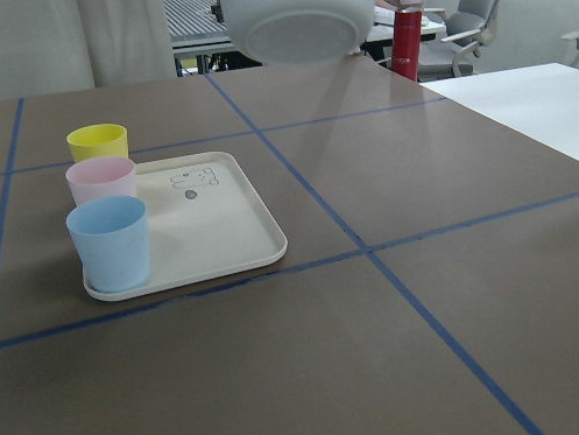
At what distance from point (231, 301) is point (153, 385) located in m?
0.118

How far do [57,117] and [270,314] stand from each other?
2.366ft

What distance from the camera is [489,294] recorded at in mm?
542

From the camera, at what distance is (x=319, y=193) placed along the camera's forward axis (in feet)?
2.418

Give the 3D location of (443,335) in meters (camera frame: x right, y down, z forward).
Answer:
(0.140, 0.107, 0.495)

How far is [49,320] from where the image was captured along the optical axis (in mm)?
532

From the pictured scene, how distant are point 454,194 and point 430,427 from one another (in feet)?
1.257

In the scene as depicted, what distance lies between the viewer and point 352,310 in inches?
20.83

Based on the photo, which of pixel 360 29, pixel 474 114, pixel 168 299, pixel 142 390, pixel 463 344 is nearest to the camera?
pixel 360 29

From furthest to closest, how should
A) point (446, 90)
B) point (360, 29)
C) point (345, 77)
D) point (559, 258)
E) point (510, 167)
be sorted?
point (446, 90) > point (345, 77) > point (510, 167) > point (559, 258) > point (360, 29)

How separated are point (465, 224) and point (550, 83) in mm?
1001

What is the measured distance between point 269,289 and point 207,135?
1.457 ft

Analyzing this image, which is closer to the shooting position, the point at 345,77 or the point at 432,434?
the point at 432,434

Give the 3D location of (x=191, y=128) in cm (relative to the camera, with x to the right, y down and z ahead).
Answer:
(-17.5, -15.8, 95.9)

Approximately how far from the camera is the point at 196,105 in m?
1.071

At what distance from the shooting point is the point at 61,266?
0.610 meters

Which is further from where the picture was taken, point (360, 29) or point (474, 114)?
point (474, 114)

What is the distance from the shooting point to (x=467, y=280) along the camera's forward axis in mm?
562

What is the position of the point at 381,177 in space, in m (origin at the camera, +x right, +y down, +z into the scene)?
(0.133, -0.057, 0.772)

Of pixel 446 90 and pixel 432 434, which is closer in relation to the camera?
pixel 432 434

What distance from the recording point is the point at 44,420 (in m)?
0.431

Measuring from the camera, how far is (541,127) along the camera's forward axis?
3.860 ft

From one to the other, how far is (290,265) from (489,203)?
11.36 inches
